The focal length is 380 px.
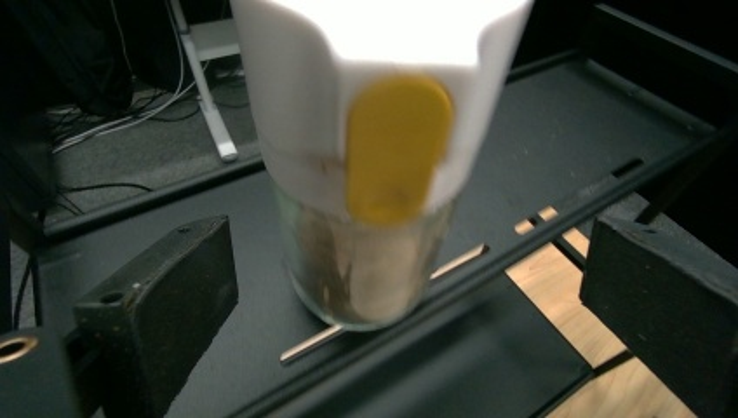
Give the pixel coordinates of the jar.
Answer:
[383,175]

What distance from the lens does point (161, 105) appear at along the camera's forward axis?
191.1 centimetres

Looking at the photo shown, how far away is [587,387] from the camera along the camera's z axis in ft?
1.45

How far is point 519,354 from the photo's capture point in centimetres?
45.7

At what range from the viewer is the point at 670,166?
0.832 ft

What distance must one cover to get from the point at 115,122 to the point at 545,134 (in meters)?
2.09

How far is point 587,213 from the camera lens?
221 millimetres

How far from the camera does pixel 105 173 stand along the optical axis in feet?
5.28

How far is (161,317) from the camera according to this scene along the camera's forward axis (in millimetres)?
67

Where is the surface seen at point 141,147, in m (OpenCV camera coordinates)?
(-1.046, -0.287, 1.727)

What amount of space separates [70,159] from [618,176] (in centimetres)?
205.5

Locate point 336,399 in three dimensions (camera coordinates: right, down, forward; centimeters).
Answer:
(-3.6, 21.0, 41.5)

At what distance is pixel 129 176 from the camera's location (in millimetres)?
1600

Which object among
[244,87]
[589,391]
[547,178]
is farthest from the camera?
[244,87]

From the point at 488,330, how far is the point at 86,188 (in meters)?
1.71

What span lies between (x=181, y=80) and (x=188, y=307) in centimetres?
215.1

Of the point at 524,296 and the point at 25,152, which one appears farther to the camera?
the point at 25,152

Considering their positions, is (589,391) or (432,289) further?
(589,391)
